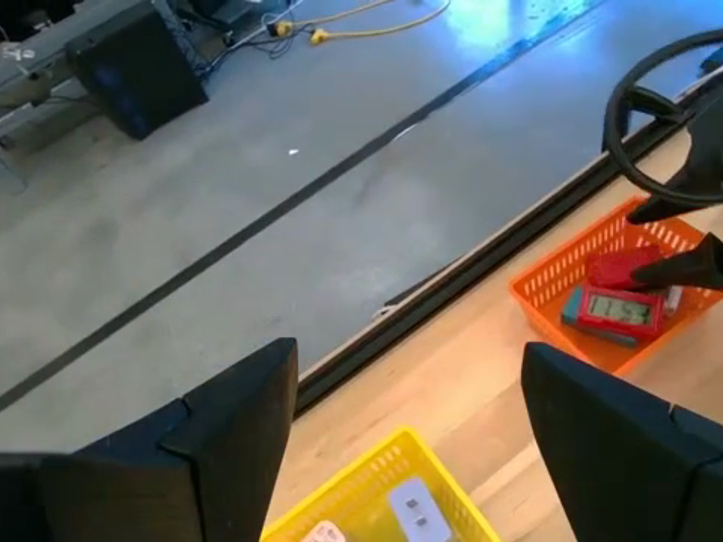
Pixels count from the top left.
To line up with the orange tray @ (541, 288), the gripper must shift right.
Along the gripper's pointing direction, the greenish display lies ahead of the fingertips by 27.1 cm.
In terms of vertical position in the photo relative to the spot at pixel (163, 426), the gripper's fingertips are further up.
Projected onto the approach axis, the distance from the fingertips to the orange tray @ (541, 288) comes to 31.4 cm.
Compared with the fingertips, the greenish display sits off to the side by 20.5 cm right.
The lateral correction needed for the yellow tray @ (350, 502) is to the left.
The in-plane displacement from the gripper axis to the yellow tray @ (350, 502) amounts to 2.1 cm left and 23.6 cm down.
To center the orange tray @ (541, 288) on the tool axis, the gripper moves 15.0 cm right and 10.5 cm down.
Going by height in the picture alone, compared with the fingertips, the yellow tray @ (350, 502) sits lower.
